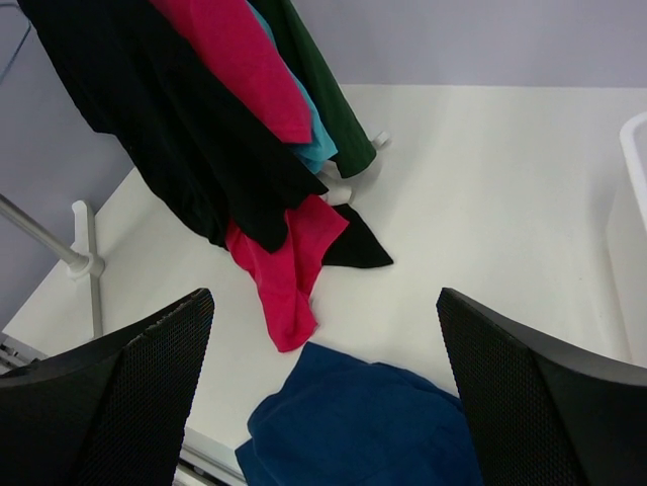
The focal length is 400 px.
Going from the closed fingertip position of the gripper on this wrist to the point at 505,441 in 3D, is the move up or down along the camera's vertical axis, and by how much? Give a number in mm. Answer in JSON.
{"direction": "down", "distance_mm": 27}

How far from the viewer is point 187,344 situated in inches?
4.88

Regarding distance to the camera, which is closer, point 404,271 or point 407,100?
point 404,271

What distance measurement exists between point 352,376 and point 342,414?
0.153 ft

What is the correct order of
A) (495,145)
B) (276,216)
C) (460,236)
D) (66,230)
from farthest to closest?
1. (66,230)
2. (495,145)
3. (460,236)
4. (276,216)

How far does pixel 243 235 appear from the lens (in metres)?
0.589

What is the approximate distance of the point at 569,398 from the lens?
0.068 metres

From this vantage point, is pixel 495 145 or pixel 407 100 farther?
pixel 407 100

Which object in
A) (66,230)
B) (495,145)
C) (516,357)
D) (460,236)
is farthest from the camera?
(66,230)

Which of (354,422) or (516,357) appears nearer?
(516,357)

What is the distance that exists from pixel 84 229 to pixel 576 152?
874mm

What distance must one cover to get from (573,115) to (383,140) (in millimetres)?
303

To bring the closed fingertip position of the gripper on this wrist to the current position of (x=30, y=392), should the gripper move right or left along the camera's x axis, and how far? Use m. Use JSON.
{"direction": "left", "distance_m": 0.044}

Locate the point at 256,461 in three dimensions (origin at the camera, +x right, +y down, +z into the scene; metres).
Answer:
(-0.082, 0.246, 0.453)

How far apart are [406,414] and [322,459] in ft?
0.318

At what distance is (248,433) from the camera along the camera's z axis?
0.485m

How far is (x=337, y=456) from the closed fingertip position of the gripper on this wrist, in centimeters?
31.2

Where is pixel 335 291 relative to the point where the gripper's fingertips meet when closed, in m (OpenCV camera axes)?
(0.013, 0.043, 0.415)

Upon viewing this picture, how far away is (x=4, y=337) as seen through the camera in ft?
2.309

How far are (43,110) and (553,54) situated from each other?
89.8cm

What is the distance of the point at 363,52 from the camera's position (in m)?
0.758

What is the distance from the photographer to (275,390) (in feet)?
1.662

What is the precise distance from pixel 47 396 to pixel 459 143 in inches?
26.82

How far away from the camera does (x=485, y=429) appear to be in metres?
0.105

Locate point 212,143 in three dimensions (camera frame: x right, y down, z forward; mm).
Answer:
(-124, -113, 428)

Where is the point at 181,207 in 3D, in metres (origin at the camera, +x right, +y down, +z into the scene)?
(-0.242, -0.067, 0.655)

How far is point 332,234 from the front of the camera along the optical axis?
588 millimetres
